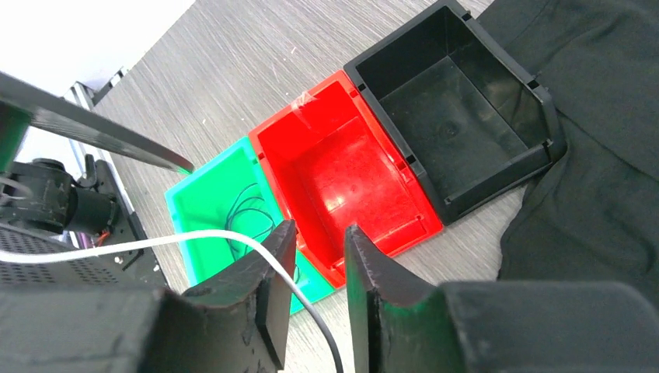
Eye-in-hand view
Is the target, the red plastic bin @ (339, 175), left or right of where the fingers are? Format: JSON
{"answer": "right"}

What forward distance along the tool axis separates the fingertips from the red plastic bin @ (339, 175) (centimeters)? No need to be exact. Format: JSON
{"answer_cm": 18}

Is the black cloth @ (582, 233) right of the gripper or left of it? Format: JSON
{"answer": "right"}

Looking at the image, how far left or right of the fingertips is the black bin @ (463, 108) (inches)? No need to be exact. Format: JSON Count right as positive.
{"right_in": 6}

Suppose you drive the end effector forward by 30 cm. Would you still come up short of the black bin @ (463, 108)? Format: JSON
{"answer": false}

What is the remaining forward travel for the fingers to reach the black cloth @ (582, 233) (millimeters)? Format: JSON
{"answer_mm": 68}

